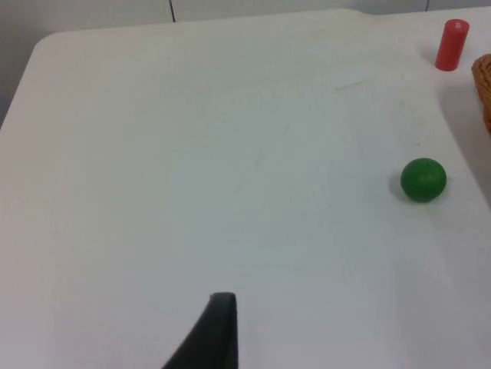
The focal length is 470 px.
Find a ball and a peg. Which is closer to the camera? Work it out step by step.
Ball: at (422, 181), depth ~ 46.4 cm
Peg: at (452, 45), depth ~ 60.5 cm
Depths: 46.4 < 60.5
Closer: ball
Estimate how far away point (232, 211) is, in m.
0.488
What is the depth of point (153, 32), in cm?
72.7
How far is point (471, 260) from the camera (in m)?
0.441
